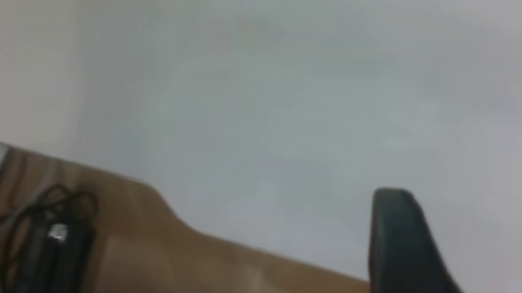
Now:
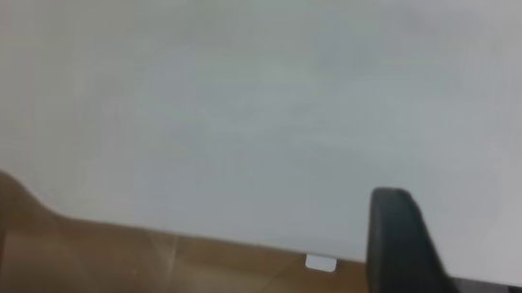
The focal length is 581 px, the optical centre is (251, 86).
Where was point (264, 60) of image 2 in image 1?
[387, 104]
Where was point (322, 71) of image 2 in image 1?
[444, 118]
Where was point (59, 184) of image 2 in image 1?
[193, 201]
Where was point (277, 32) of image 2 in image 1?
[401, 77]
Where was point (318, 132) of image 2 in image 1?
[437, 178]
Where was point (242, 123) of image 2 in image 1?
[363, 162]
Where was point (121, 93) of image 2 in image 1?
[252, 123]
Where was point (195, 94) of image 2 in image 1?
[320, 130]
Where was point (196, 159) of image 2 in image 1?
[317, 191]
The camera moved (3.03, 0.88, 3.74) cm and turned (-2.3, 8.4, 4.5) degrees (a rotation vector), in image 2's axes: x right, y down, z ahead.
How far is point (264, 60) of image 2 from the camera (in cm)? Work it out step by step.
Match in image 1: (387, 104)
Lens distortion: small
Corrected for the turn = (387, 104) rotated by (2.3, -8.4, -4.5) degrees = (300, 73)
Disparity in x = 300 − 264 = 36 px
Pixels from centre = 300 − 251 = 49 px
Depth = (focal length × move right − pixels from centre × move ahead) ÷ disparity = (581 × 3.03 − 49 × 3.74) ÷ 36 = (1760.43 − 183.26) ÷ 36 = 1577.17 ÷ 36 = 43.8 cm
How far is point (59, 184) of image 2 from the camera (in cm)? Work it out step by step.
Match in image 1: (193, 201)
Lens distortion: small
Corrected for the turn = (193, 201) rotated by (2.3, -8.4, -4.5) degrees = (114, 187)
Disparity in x = 114 − 59 = 55 px
Pixels from centre = 114 − 251 = -137 px
Depth = (focal length × move right − pixels from centre × move ahead) ÷ disparity = (581 × 3.03 − (-137) × 3.74) ÷ 55 = (1760.43 − (-512.38)) ÷ 55 = 2272.81 ÷ 55 = 41.3 cm
